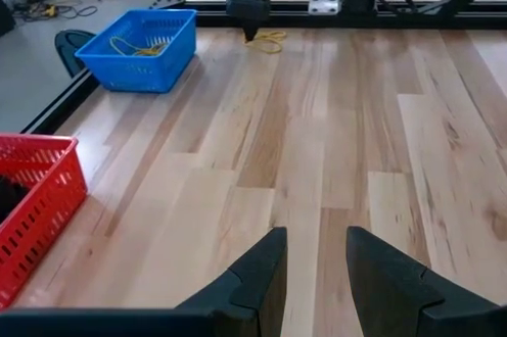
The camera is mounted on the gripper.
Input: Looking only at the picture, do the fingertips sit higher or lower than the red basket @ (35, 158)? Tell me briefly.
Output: In the picture, the fingertips appear lower than the red basket @ (35, 158).
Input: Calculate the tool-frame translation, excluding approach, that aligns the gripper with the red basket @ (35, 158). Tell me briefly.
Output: Go 9.6 in left and 0.9 in down.
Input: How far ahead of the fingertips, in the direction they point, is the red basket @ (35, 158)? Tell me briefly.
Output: Around 7.6 in to go.
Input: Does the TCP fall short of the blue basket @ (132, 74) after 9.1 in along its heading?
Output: yes
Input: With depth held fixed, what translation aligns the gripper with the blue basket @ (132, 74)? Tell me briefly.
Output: Slide 8.3 in left and 1.8 in up.
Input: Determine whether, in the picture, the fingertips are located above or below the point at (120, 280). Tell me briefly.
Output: In the picture, the fingertips are above the point at (120, 280).
